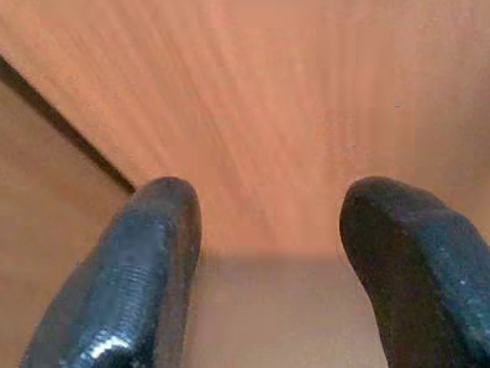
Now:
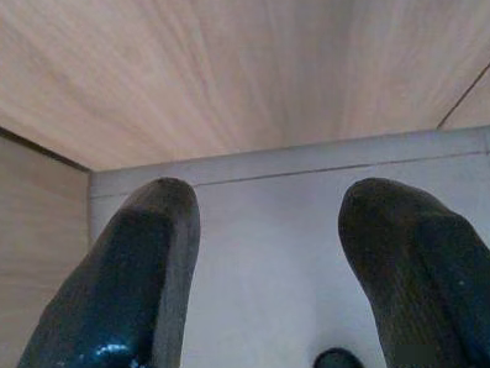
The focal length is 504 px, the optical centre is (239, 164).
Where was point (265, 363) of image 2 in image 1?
out of view
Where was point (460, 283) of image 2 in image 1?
on the gripper
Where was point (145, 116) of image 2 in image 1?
[277, 232]
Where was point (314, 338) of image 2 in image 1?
out of view
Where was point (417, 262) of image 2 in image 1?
on the gripper
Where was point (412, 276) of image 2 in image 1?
on the gripper
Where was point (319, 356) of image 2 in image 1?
out of view
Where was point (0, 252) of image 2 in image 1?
hidden
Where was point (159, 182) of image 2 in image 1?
on the gripper
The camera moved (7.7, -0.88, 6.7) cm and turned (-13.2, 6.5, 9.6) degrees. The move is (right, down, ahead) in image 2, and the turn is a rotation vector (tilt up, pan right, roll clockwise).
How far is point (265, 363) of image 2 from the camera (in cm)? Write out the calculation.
Same point in image 1: out of view, so can't triangulate
Estimated depth: about 66.5 cm
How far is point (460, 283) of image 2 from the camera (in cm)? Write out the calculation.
Same point in image 1: it moves with the camera, so can't triangulate
Estimated depth: about 6.3 cm
